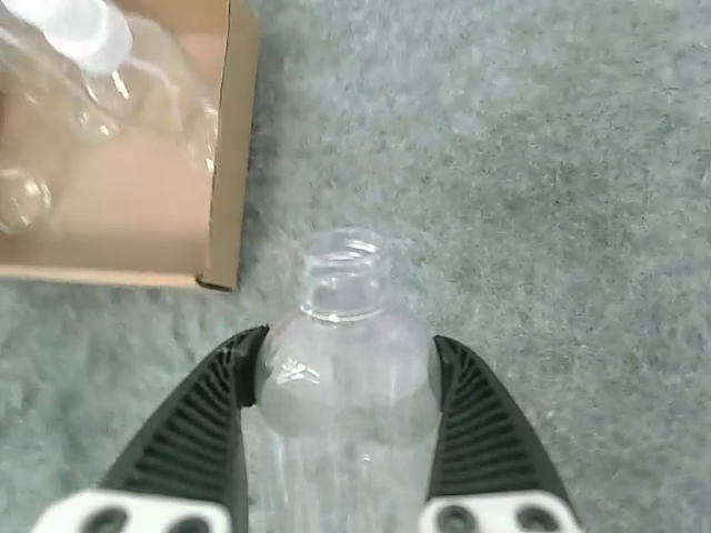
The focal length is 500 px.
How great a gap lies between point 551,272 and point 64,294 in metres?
0.27

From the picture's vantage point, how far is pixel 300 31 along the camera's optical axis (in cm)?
30.7

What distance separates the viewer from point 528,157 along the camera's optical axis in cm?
28.4

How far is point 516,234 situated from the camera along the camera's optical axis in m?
0.28

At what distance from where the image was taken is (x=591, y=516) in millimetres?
252

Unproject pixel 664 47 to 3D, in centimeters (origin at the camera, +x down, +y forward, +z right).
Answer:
(-12.7, 28.9, 17.2)

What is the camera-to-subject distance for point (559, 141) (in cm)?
28.4

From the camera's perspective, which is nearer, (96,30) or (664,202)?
(96,30)

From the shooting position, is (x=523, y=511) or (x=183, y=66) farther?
(x=183, y=66)

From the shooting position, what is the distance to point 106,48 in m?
0.19

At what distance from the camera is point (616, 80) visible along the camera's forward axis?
288mm

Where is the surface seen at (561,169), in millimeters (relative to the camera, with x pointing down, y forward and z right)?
(-55, 281, 109)

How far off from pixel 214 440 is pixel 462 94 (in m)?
0.25

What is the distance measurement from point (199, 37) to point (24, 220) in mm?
150

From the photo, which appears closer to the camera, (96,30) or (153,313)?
(96,30)

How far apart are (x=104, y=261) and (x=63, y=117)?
0.09 metres

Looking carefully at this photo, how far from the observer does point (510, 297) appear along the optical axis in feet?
0.89
